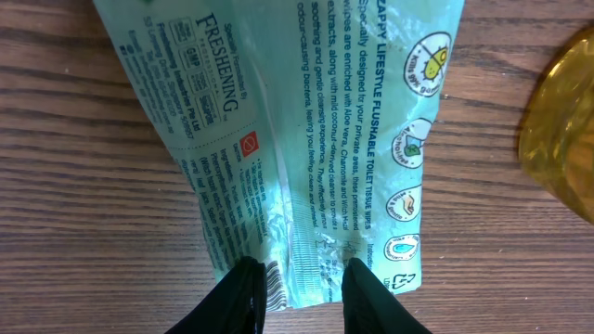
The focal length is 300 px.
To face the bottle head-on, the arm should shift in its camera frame up.
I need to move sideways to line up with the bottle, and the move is 0.085 m right.
